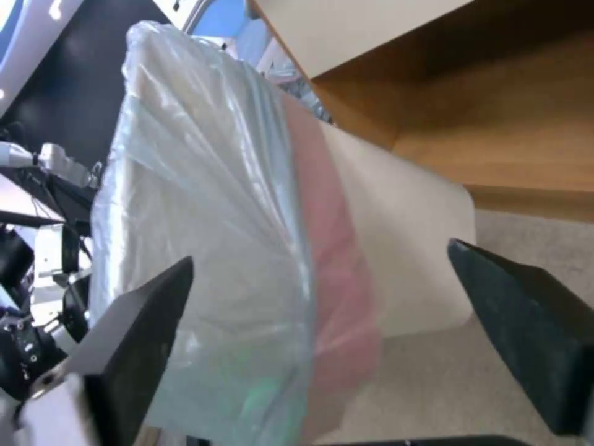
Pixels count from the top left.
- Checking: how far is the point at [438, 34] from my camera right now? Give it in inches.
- That's 26 inches.
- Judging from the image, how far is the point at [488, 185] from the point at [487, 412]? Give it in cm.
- It comes to 23 centimeters.
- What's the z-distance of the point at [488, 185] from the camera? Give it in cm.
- 43 centimeters from the camera.
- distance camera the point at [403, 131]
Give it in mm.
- Maybe 608 millimeters.
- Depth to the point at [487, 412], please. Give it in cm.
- It's about 35 centimeters away.
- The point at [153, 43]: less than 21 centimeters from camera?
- yes
